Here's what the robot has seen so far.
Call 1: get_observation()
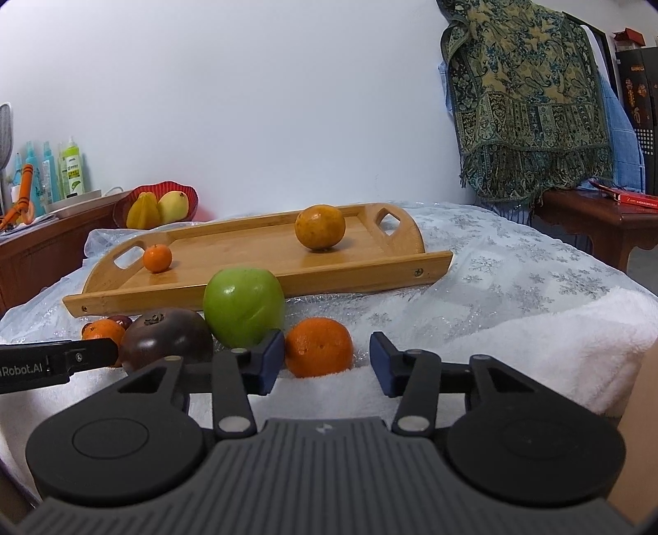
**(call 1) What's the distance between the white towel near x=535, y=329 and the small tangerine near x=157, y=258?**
about 360 millimeters

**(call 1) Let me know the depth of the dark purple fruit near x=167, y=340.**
about 155 millimeters

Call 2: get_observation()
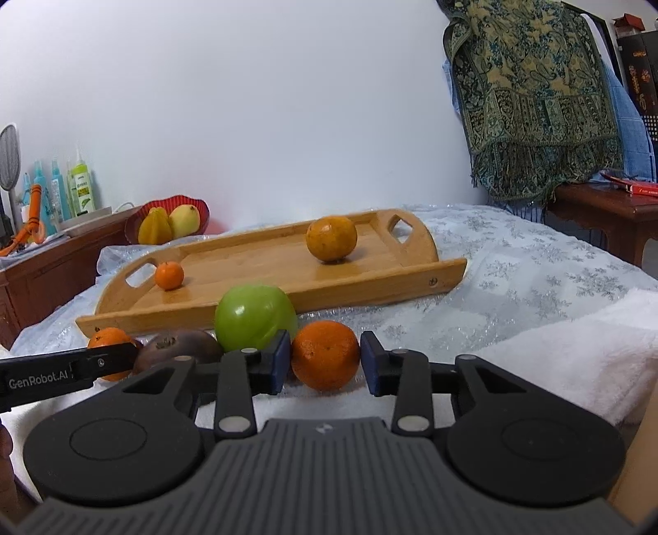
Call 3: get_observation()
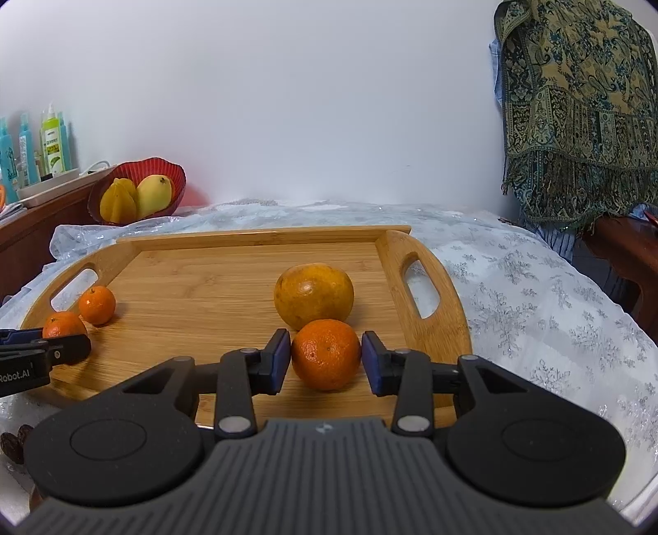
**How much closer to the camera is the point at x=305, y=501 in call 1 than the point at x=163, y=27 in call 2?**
582 millimeters

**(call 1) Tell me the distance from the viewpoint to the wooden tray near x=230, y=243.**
about 401 millimeters

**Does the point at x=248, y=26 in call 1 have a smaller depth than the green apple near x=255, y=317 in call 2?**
nope

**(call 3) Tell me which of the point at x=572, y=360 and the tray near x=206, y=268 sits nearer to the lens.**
the point at x=572, y=360

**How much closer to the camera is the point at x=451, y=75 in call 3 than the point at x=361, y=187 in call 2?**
253 millimeters

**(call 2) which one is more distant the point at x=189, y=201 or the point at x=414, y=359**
the point at x=189, y=201

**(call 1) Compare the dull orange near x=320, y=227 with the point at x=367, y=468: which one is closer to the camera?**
the point at x=367, y=468

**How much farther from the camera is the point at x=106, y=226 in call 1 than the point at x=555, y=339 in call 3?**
394 millimeters

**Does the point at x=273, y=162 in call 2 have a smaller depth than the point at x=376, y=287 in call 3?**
nope

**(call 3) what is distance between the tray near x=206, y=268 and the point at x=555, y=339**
about 339 millimeters

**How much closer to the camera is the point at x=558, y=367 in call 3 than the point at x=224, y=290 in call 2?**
136 millimeters

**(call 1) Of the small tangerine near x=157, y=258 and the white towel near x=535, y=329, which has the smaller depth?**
the white towel

